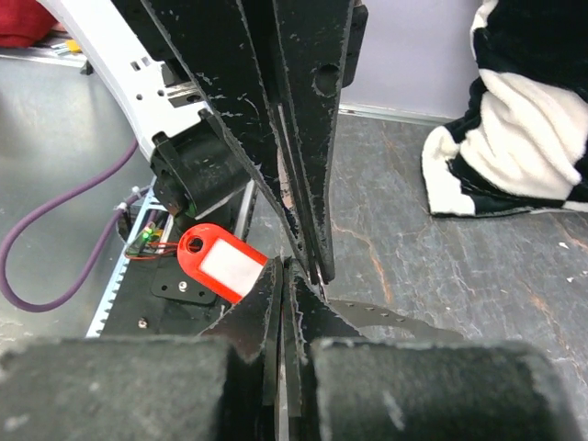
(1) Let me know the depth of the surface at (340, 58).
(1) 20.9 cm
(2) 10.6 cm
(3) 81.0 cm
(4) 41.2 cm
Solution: (2) 10.6 cm
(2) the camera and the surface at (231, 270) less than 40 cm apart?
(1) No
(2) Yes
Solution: (2) Yes
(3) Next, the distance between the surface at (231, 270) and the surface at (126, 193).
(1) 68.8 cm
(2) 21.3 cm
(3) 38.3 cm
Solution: (3) 38.3 cm
